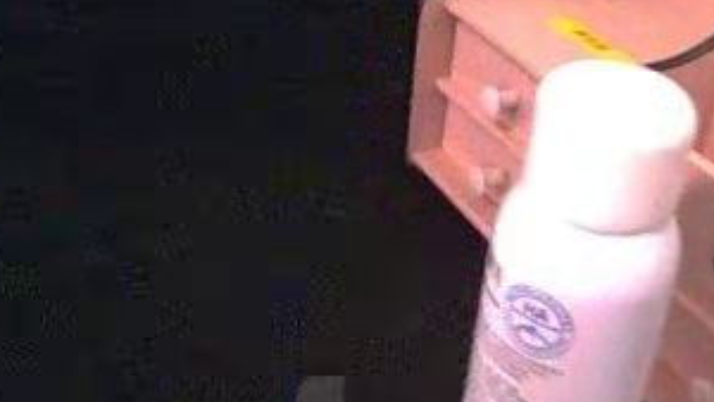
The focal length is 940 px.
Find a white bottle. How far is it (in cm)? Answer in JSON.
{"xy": [584, 241], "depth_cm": 20.1}
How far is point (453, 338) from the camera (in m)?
0.341
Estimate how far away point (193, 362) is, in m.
0.314
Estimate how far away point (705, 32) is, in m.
0.416
